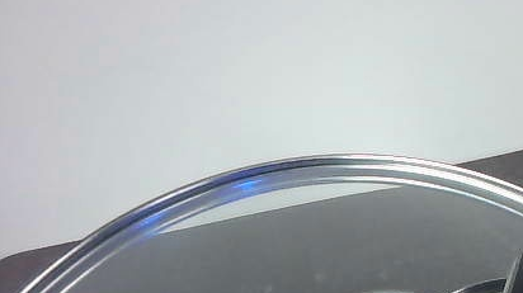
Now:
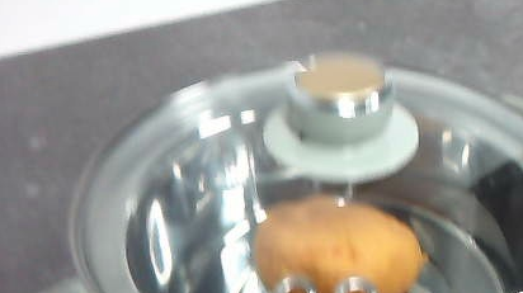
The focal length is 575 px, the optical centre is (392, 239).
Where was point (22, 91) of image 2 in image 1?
[311, 233]
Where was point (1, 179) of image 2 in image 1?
out of view
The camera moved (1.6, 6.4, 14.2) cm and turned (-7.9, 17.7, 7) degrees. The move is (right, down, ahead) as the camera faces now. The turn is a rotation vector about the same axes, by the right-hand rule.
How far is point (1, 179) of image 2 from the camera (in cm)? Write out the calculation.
In image 1: out of view, so can't triangulate
Depth by eye ≈ 49.0 cm
